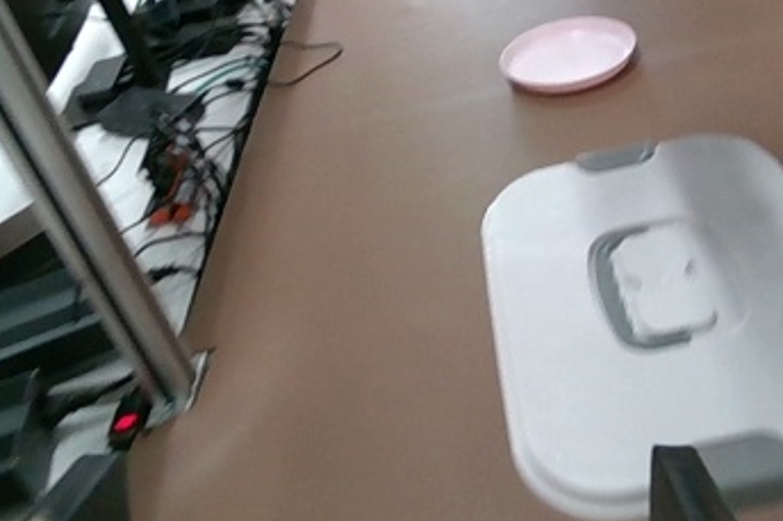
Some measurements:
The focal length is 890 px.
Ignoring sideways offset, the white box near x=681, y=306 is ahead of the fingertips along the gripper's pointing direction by 0.405 m.
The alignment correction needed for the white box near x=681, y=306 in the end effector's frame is 0.162 m right and 0.087 m down.
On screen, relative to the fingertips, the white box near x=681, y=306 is higher.
